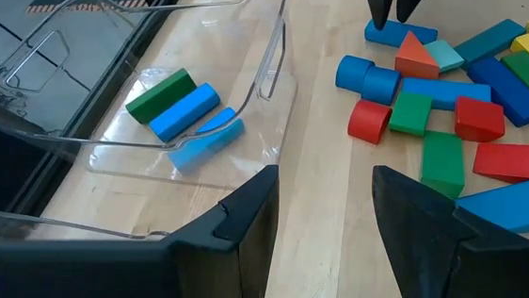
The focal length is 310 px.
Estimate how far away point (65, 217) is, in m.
0.29
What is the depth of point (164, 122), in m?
0.31
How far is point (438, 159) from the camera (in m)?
0.23
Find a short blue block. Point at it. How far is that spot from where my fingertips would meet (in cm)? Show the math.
Where the fingertips would meet: at (326, 185), depth ≈ 11.0 cm
Short blue block: at (192, 107), depth ≈ 31.5 cm
Ahead = object depth − fingertip depth = 31.5 − 11.0 = 20.5 cm
Right of the fingertips ≈ -11.9 cm
Down from the fingertips ≈ -4.4 cm
Straight-line distance = √(ahead² + right² + down²) = √(20.5² + (-11.9)² + (-4.4)²) = 24.1 cm
